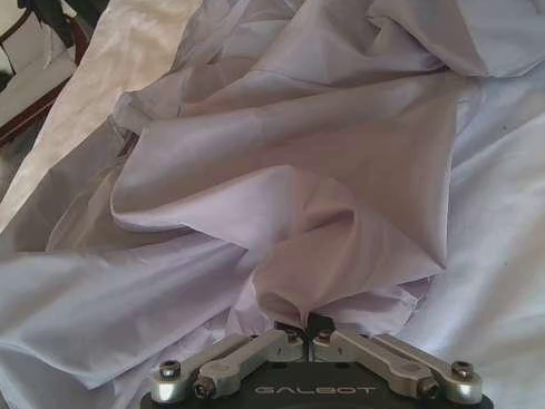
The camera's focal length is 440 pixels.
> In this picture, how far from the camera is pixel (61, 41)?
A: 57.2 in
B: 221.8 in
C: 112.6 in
C
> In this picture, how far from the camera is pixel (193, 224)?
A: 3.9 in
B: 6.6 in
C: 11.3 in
C
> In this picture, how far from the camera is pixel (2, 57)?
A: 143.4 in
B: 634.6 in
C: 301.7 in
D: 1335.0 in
A
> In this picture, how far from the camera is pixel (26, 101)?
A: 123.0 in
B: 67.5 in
A
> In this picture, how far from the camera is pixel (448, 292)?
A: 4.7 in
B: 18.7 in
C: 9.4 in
C
